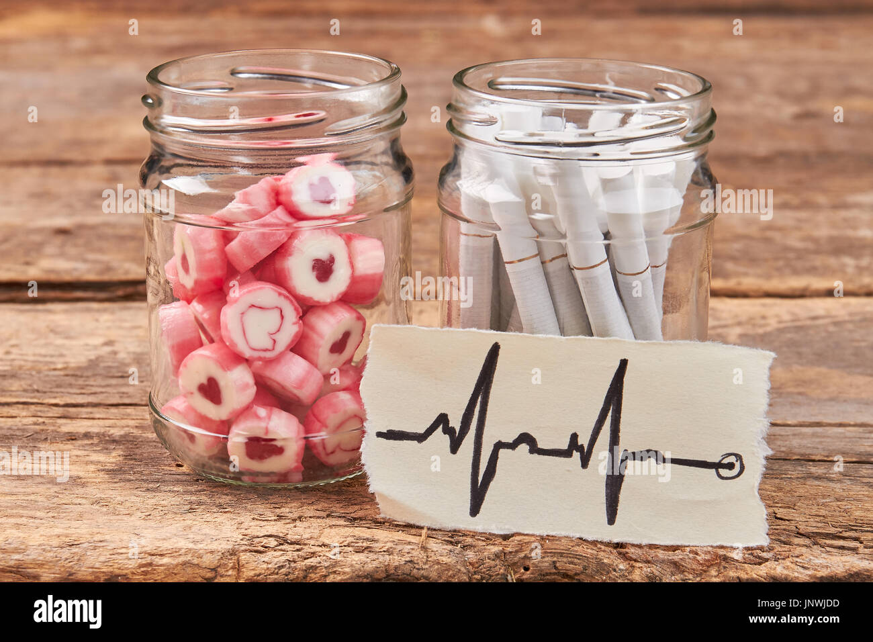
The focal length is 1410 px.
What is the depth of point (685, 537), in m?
0.34
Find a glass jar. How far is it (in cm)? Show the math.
Pixel: (272, 256)
Edge pixels: (255, 483), (287, 50)
Size in pixels = √((287 − 255)² + (483 − 50)²) = 434 px
Physical size ≈ 10.9 cm
Distance = focal length × physical size / size in pixels = 1410 × 10.9 / 434 = 35.4 cm
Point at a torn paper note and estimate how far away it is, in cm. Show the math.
Pixel: (567, 436)
Edge pixels: (367, 419), (765, 450)
Size in pixels = √((765 − 367)² + (450 − 419)²) = 399 px
Physical size ≈ 9.8 cm
Distance = focal length × physical size / size in pixels = 1410 × 9.8 / 399 = 34.6 cm
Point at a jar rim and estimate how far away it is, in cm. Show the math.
Pixel: (272, 99)
Edge pixels: (144, 104), (406, 96)
Size in pixels = √((406 − 144)² + (104 − 96)²) = 262 px
Physical size ≈ 6.6 cm
Distance = focal length × physical size / size in pixels = 1410 × 6.6 / 262 = 35.5 cm
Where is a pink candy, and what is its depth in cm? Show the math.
Pixel: (260, 321)
Edge pixels: (221, 323), (299, 318)
Size in pixels = √((299 − 221)² + (323 − 318)²) = 78 px
Physical size ≈ 1.9 cm
Distance = focal length × physical size / size in pixels = 1410 × 1.9 / 78 = 34.3 cm
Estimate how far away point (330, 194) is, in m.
0.35
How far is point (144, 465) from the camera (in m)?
0.38
